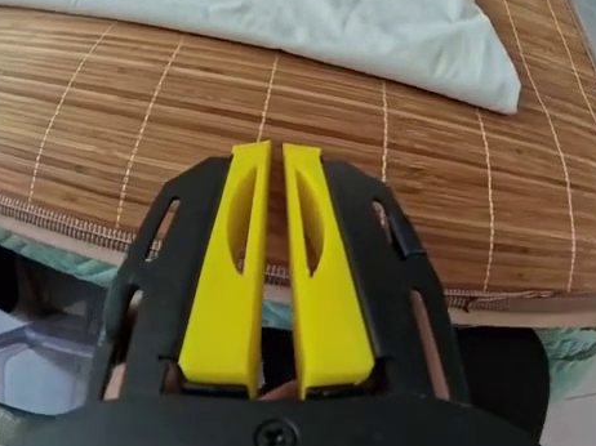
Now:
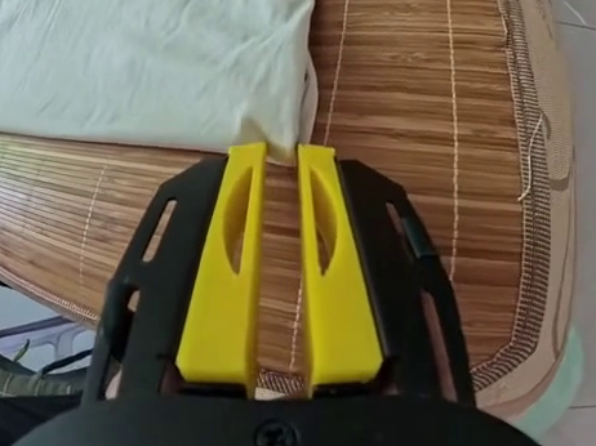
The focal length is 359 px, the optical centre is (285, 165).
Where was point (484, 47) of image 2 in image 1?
[591, 85]
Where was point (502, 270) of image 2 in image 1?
out of view
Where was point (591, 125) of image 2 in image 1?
hidden
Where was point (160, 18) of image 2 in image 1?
out of view
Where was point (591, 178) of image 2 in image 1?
hidden
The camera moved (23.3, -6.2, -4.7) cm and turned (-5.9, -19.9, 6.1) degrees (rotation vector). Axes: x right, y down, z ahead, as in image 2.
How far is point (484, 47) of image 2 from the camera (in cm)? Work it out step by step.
In image 1: (591, 85)
Lens distortion: too large to triangulate
Depth ≈ 18.7 cm
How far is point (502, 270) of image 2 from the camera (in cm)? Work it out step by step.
In image 1: out of view, so can't triangulate
Depth ≈ 14.2 cm
